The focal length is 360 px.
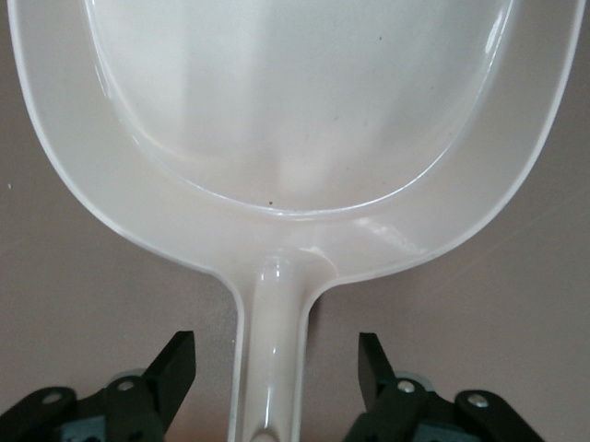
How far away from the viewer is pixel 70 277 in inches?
8.48

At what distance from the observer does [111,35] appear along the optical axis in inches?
6.80

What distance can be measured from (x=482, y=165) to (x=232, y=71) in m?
0.131

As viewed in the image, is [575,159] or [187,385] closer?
[187,385]

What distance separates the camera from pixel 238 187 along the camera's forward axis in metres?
0.194

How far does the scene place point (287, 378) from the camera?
0.166 metres

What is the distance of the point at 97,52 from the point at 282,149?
0.102 m

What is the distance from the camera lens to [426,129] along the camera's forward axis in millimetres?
186

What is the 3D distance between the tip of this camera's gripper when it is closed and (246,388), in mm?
18

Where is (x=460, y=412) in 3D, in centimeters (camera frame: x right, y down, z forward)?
(4.5, 5.2, 9.9)

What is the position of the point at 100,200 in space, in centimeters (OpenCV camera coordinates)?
(-8.1, -1.0, 14.5)

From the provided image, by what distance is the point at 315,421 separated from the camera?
24.4 cm

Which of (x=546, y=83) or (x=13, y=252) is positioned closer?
(x=546, y=83)

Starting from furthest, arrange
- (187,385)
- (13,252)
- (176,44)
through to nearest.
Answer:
(13,252)
(176,44)
(187,385)

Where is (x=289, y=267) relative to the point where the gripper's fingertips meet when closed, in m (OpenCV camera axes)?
(0.006, -0.041, 0.011)

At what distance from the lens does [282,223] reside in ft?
0.638

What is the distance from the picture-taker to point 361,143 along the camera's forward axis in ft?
0.616

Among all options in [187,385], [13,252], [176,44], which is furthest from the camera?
[13,252]

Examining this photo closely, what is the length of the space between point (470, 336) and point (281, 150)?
0.543ft

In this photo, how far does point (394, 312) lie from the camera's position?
0.725ft

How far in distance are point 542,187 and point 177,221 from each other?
0.647ft

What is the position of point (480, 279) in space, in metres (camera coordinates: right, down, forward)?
(0.110, 0.033, 0.214)

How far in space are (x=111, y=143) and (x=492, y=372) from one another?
0.864 ft

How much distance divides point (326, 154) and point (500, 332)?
0.158 meters

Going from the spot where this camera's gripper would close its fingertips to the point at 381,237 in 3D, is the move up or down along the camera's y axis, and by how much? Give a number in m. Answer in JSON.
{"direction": "up", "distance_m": 0.056}

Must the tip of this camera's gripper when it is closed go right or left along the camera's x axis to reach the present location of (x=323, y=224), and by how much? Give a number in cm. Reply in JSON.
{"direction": "right", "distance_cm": 2.4}

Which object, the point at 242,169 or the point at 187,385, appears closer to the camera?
the point at 187,385
